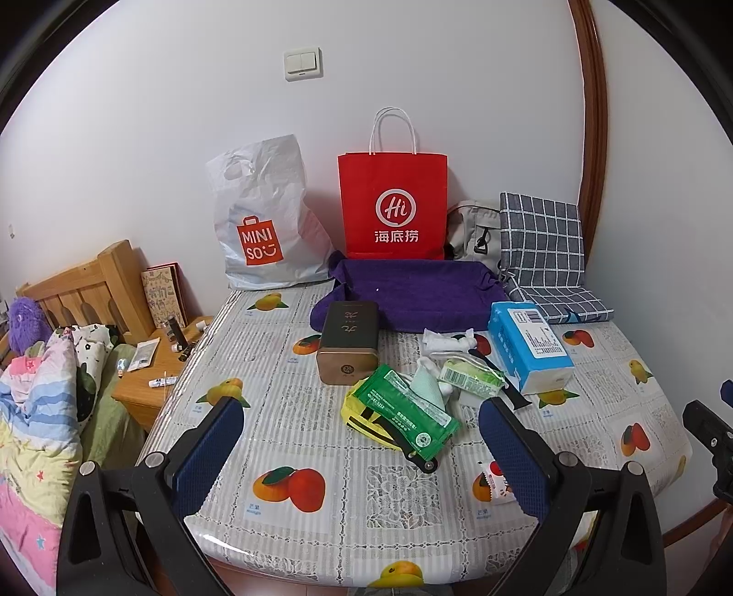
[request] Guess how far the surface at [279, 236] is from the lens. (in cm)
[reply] 51.2
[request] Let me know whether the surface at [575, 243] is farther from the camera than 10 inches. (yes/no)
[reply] Yes
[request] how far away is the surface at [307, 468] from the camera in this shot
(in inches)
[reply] 11.3
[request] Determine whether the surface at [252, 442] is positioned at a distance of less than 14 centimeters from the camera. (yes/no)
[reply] No
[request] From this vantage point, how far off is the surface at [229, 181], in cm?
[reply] 44.6
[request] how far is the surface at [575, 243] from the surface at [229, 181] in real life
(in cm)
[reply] 79.1
